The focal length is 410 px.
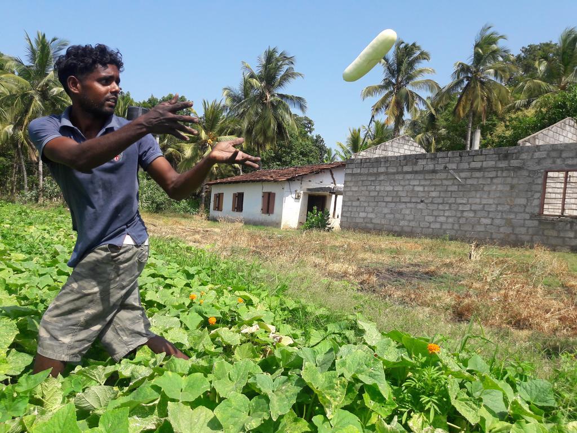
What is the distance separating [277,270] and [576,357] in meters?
3.39

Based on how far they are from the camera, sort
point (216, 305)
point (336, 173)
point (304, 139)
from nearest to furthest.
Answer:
point (216, 305)
point (336, 173)
point (304, 139)

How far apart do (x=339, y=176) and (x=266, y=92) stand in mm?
8146

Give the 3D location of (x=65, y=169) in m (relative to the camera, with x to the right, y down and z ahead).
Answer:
(-0.99, -0.21, 1.82)

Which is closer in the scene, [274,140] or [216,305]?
[216,305]

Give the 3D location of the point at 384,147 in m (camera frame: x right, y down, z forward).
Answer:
(4.12, -2.93, 17.64)

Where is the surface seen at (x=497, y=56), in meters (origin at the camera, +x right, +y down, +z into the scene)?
(11.48, -8.79, 22.64)

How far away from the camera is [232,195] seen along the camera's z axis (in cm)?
2331

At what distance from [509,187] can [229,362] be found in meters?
10.7

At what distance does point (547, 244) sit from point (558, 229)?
0.42 m

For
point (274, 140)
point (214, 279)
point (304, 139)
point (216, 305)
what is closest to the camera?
point (216, 305)

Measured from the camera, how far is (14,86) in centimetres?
2158

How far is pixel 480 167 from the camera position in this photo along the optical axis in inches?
446

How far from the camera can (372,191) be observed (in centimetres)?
1398

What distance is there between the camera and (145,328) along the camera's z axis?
2160 mm

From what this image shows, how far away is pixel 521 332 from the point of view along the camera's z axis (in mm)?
3678

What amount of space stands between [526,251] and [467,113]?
1605 cm

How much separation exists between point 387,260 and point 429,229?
5050 mm

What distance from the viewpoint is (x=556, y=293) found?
527 centimetres

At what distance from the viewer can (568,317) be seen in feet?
12.9

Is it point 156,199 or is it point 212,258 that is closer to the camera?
point 212,258

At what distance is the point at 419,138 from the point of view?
2709 centimetres

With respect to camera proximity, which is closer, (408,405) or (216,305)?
(408,405)
